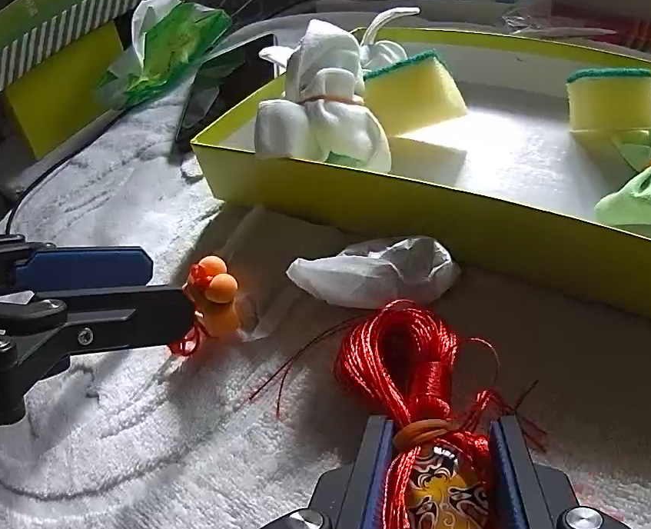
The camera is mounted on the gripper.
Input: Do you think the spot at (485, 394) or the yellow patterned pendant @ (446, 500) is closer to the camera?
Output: yellow patterned pendant @ (446, 500)
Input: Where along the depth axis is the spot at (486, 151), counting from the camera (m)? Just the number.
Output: 0.21
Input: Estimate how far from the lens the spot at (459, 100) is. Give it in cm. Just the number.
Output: 20
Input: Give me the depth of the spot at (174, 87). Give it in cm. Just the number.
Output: 42
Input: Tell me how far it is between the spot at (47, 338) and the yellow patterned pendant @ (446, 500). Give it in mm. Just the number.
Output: 107
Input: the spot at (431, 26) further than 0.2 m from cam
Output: yes
